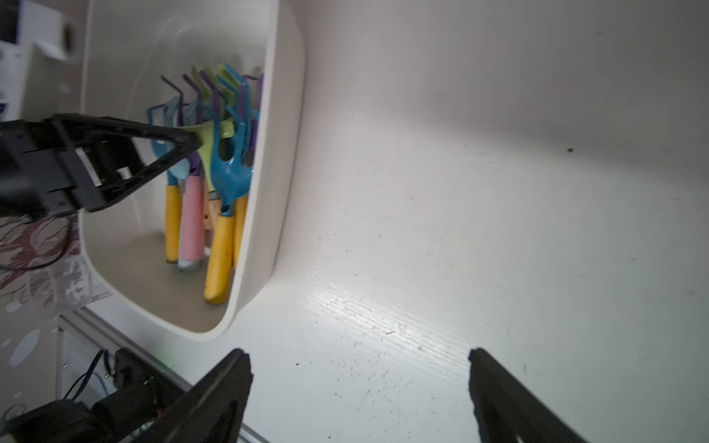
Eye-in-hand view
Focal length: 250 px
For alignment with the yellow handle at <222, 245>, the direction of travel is left.
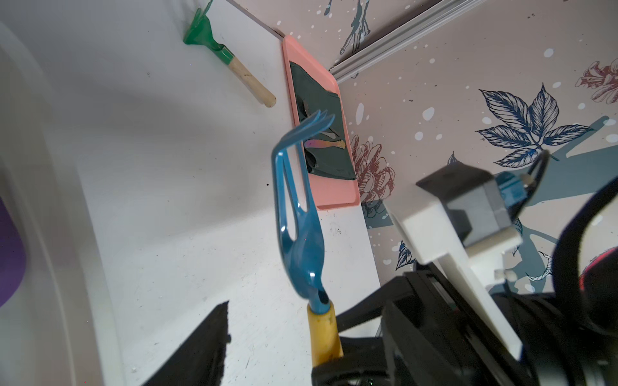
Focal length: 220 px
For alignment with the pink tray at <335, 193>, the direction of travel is right.
